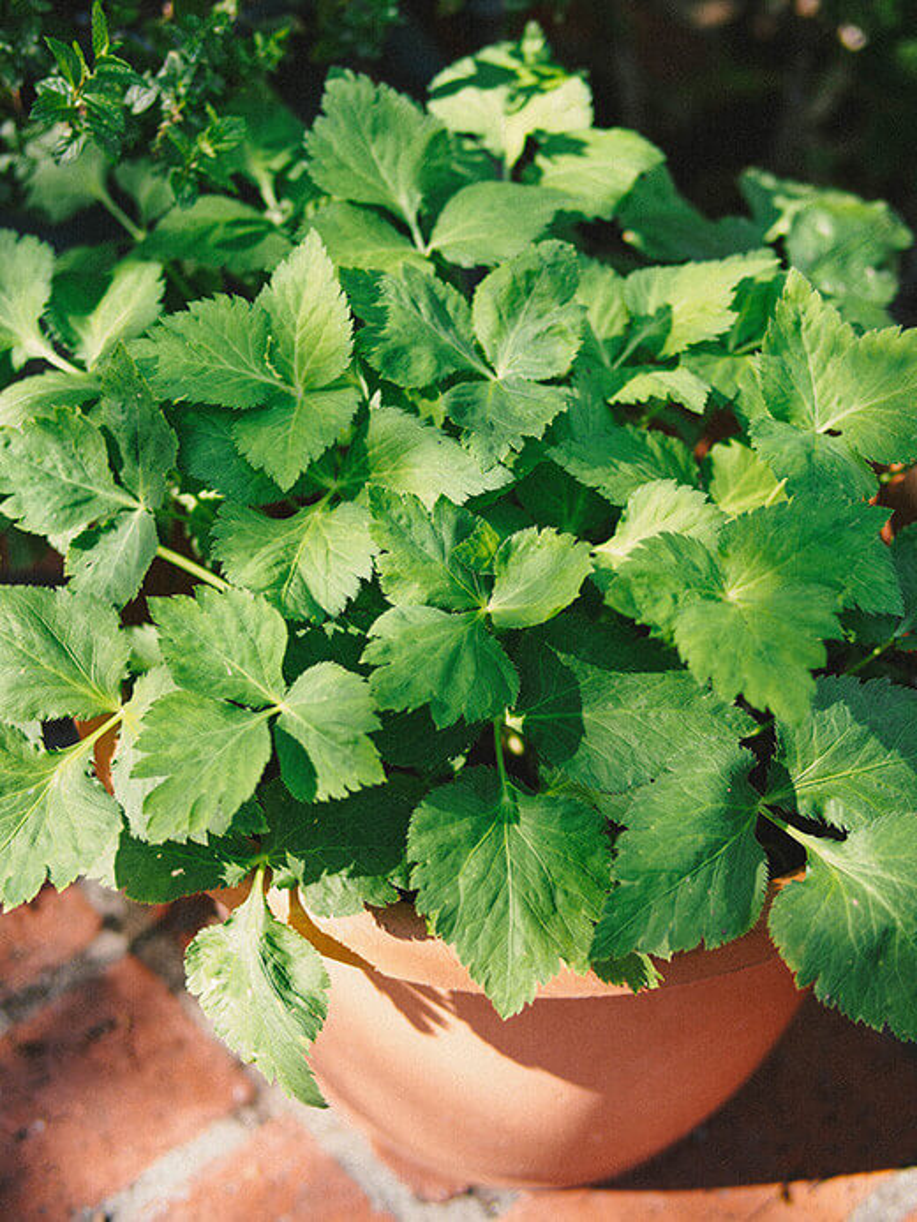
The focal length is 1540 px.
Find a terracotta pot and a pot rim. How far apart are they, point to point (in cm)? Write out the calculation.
Terracotta pot: at (524, 1062), depth: about 71.5 cm
Pot rim: at (445, 970), depth: about 63.8 cm
Difference in the image plane: about 7.1 cm
Depth difference = 71.5 - 63.8 = 7.7 cm
Distance = sqrt(difference in the image plane^2 + depth difference^2) = sqrt(7.1^2 + 7.7^2) = 10.5 cm
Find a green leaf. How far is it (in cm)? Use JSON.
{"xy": [508, 880], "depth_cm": 61.1}
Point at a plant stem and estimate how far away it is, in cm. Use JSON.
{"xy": [191, 566], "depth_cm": 66.6}
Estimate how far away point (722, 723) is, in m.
0.63
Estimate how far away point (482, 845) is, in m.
0.61
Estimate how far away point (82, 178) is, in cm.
82.7
